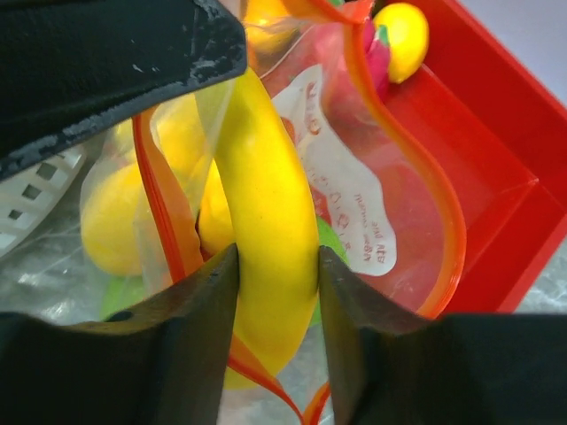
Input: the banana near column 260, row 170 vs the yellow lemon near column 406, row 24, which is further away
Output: the yellow lemon
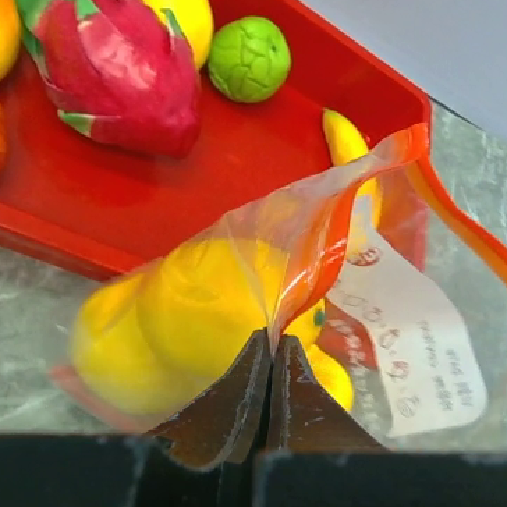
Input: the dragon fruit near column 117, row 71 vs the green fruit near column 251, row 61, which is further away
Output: the green fruit
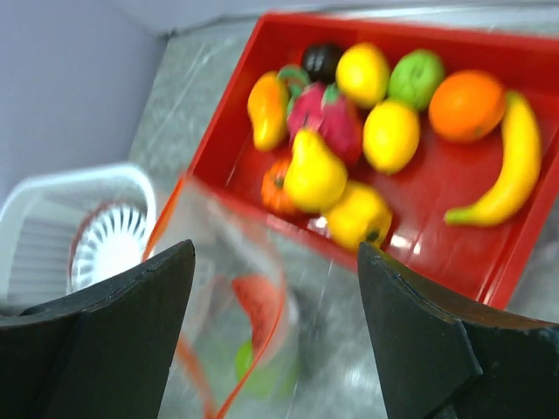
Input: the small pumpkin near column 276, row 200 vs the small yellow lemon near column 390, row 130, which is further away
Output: the small pumpkin
